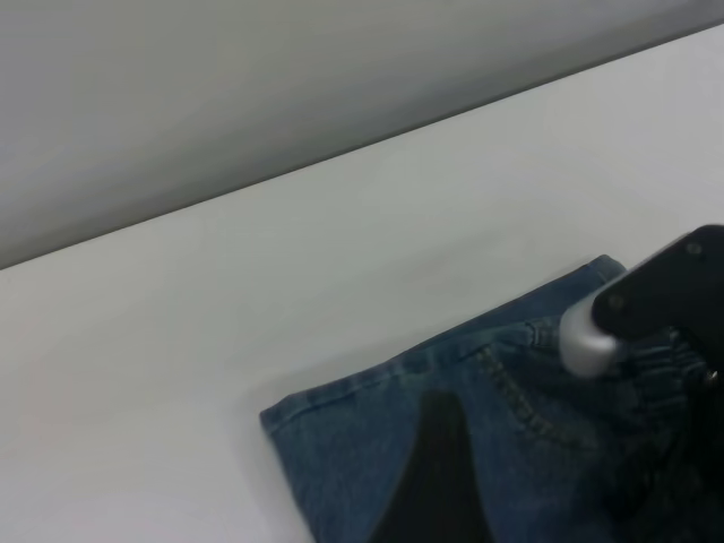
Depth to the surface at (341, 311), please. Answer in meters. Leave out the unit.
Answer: 0.412
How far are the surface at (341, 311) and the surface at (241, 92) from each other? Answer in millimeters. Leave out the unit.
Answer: 174
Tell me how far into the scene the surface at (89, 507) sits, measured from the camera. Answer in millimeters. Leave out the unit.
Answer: 342
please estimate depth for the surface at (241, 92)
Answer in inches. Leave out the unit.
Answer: 18.7
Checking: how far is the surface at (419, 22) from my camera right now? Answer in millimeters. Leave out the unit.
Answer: 491
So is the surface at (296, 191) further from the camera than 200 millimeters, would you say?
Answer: Yes.
